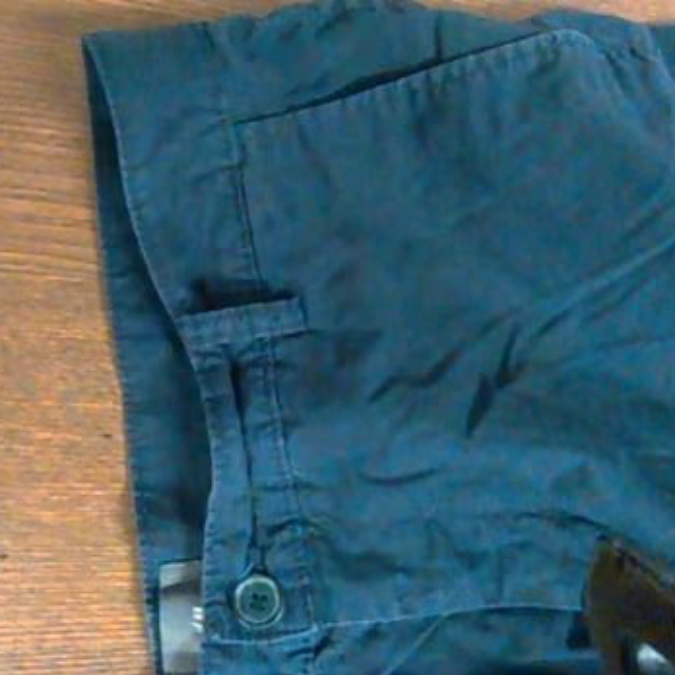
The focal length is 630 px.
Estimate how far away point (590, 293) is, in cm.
24.6
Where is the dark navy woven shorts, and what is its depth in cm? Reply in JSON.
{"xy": [505, 245], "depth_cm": 24.4}
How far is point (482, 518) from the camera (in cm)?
23.0
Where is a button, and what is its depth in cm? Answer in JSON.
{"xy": [258, 600], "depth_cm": 21.0}
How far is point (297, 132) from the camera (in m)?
0.232
